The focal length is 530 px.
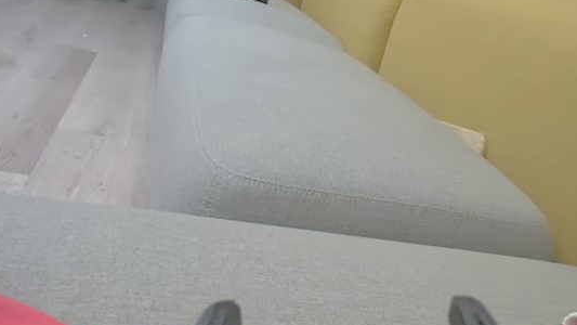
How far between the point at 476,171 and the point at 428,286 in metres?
0.503

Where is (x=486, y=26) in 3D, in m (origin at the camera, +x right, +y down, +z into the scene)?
(0.430, -0.292, 1.185)

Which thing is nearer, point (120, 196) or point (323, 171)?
point (323, 171)

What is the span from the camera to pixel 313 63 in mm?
1181

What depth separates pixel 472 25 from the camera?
125.0 centimetres

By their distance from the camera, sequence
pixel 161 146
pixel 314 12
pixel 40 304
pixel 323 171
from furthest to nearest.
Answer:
pixel 314 12, pixel 161 146, pixel 323 171, pixel 40 304

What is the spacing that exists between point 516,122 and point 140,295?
34.64 inches

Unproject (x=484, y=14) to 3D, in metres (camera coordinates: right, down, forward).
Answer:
(0.433, -0.323, 1.209)

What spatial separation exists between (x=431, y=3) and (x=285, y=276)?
4.225 ft

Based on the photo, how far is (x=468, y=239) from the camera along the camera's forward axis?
0.716m

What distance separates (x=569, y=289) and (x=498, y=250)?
0.274 metres

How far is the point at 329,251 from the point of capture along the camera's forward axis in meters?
0.413

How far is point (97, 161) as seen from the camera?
1355 mm

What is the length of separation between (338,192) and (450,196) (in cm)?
17.2

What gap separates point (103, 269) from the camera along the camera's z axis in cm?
32.2

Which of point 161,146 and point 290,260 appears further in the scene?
point 161,146

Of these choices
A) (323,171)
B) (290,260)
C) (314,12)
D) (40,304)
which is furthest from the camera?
(314,12)

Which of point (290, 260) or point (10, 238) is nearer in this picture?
point (10, 238)

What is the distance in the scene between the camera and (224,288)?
32.6cm

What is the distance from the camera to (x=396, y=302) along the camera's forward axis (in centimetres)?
35.4

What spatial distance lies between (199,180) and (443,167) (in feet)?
1.187

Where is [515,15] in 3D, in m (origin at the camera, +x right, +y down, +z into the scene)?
(0.458, -0.294, 1.097)

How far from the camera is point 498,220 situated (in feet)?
2.424
